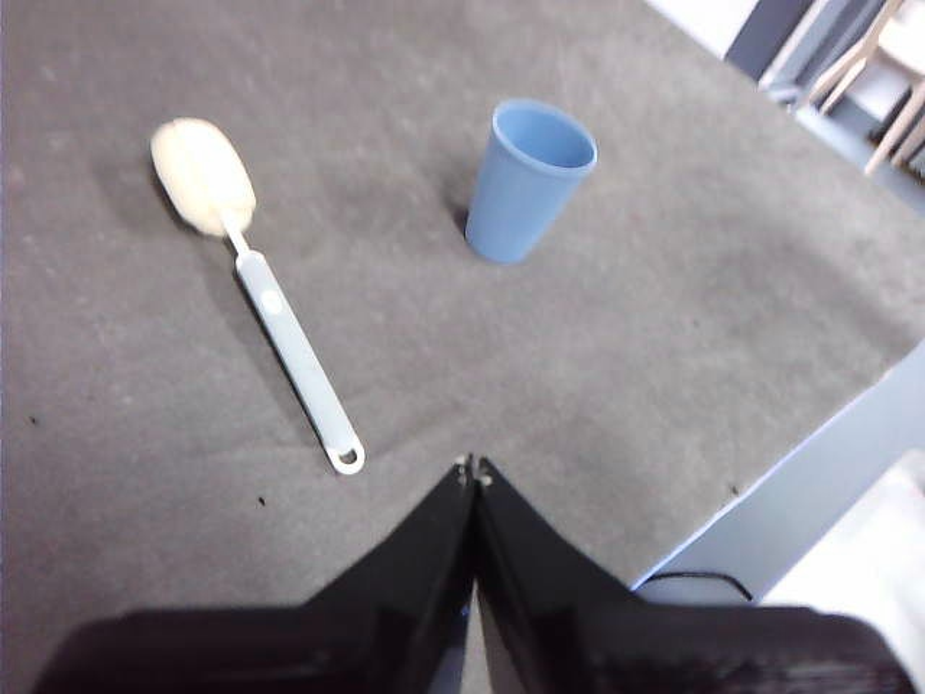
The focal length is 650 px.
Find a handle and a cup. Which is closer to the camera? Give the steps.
Handle: pixel (344, 451), depth: about 38.4 cm
Cup: pixel (531, 194), depth: about 46.2 cm
Comparison: 38.4 < 46.2
Closer: handle
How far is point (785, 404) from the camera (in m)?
0.544
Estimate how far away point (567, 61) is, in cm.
81.8
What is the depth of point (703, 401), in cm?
51.4
